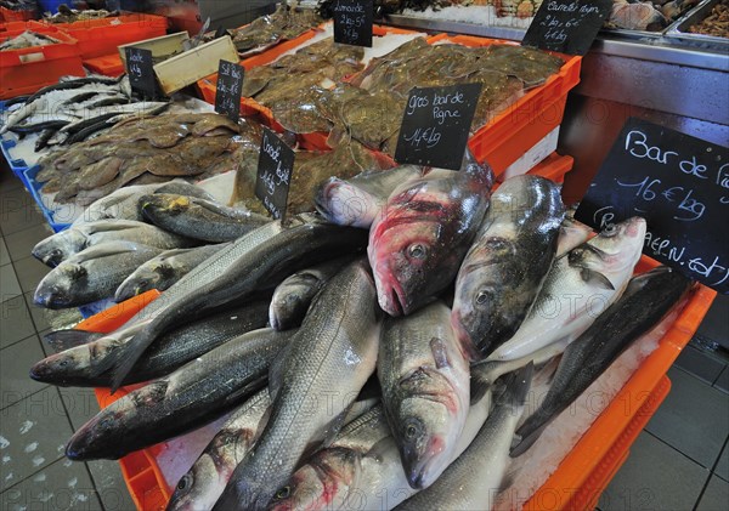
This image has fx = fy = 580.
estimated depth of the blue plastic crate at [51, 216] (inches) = 52.5
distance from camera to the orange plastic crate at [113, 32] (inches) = 100.0
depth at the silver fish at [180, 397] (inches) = 30.5
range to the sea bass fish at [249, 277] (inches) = 34.5
